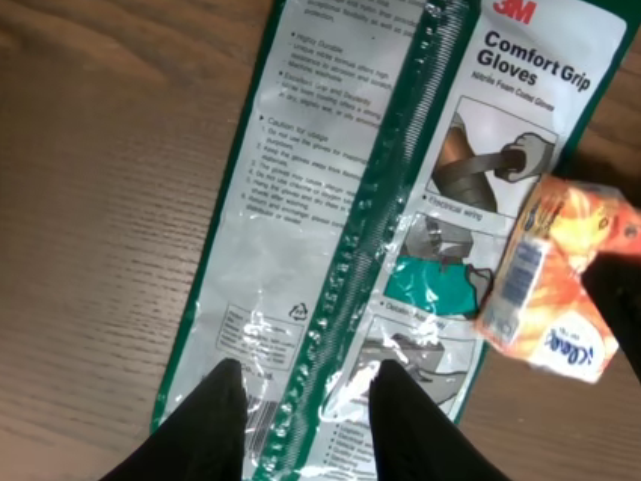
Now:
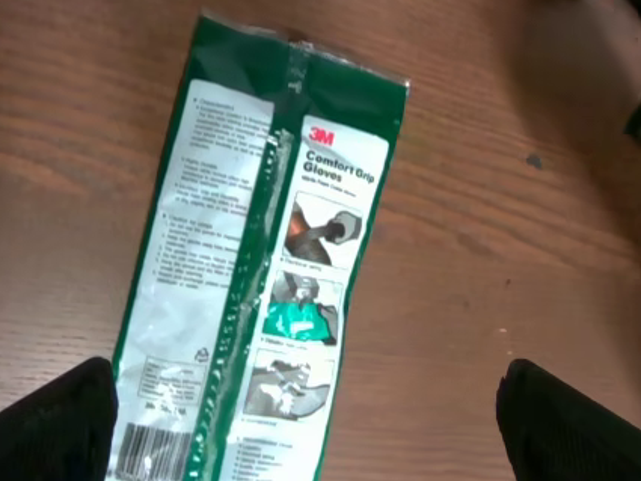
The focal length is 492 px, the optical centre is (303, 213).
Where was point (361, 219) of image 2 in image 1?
[553, 146]
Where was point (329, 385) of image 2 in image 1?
[466, 372]
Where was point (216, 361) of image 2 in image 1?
[316, 321]
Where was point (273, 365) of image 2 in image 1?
[393, 339]
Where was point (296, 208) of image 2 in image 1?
[456, 123]
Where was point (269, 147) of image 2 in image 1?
[426, 21]
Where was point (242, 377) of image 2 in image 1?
[348, 347]
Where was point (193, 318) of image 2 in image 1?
[292, 263]
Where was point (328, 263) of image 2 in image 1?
[492, 208]
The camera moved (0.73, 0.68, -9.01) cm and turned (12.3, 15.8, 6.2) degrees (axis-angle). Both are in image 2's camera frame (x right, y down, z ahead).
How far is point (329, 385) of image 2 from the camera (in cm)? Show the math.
In image 1: (466, 372)
Lens distortion: small
With the camera's turn undone = (466, 372) rotated by (-12.3, -15.8, -6.2) degrees = (355, 473)
Disparity in y = 473 − 385 = 88 px
Pixels from centre = 473 − 213 = 260 px
Depth = (focal length × move down − pixels from centre × move ahead) ÷ disparity = (492 × 0.68 − 260 × (-9.01)) ÷ 88 = (334.56 − (-2342.6)) ÷ 88 = 2677.16 ÷ 88 = 30.4 cm
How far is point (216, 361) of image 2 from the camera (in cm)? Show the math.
In image 1: (316, 321)
Lens distortion: small
With the camera's turn undone = (316, 321) rotated by (-12.3, -15.8, -6.2) degrees = (192, 450)
Disparity in y = 450 − 361 = 89 px
Pixels from centre = 450 − 213 = 237 px
Depth = (focal length × move down − pixels from centre × move ahead) ÷ disparity = (492 × 0.68 − 237 × (-9.01)) ÷ 89 = (334.56 − (-2135.37)) ÷ 89 = 2469.93 ÷ 89 = 27.8 cm
